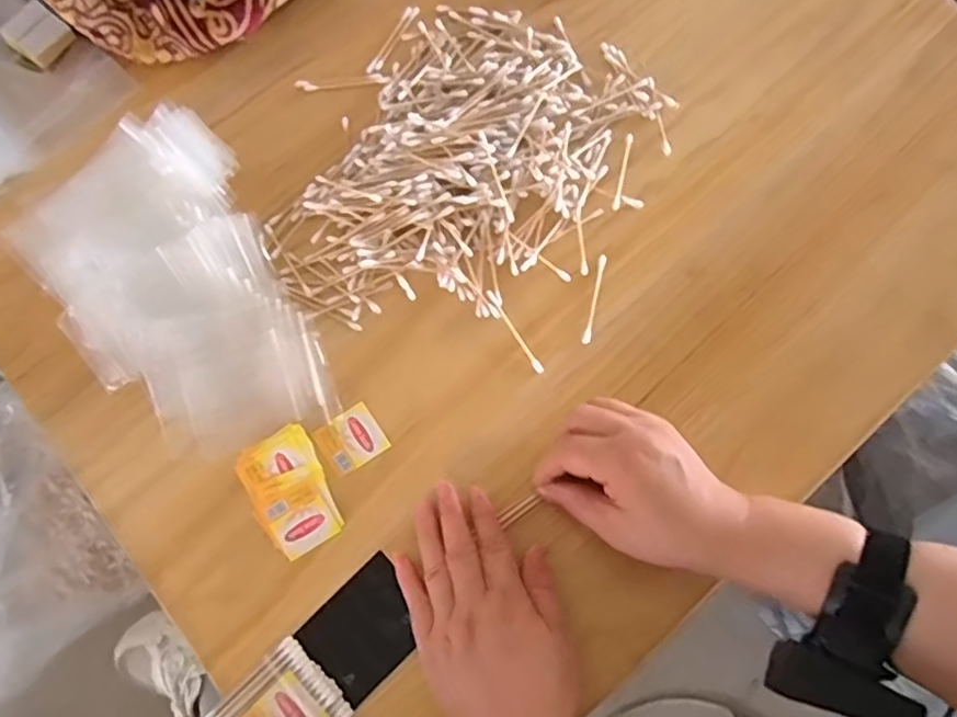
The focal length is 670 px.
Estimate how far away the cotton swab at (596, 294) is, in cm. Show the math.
Opposite edges: (603, 254), (584, 345)
True size ~ 6.8 cm
Size in pixels = sqrt((603 - 584)**2 + (345 - 254)**2) = 93 px
Distance = focal length * true size / size in pixels = 670 * 6.8 / 93 = 49.0 cm
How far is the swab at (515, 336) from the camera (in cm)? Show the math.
Opposite edges: (489, 292), (539, 375)
True size ~ 7.0 cm
Size in pixels = sqrt((539 - 489)**2 + (375 - 292)**2) = 97 px
Distance = focal length * true size / size in pixels = 670 * 7.0 / 97 = 48.4 cm
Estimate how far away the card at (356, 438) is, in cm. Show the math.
Opposite edges: (324, 460), (378, 422)
True size ~ 4.6 cm
Size in pixels = sqrt((378 - 324)**2 + (460 - 422)**2) = 66 px
Distance = focal length * true size / size in pixels = 670 * 4.6 / 66 = 46.7 cm
